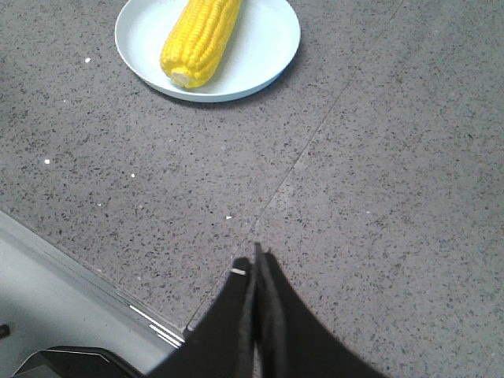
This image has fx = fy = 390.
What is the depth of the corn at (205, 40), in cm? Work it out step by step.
True span ~ 4.9 cm
Edges: (175, 25), (225, 50)
Span in pixels = sqrt((225 - 175)**2 + (50 - 25)**2) = 56 px
Depth = focal length * true span / span in pixels = 390 * 4.9 / 56 = 34.1 cm
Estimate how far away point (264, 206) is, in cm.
31.3
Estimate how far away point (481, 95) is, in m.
0.386
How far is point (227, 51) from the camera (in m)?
0.400
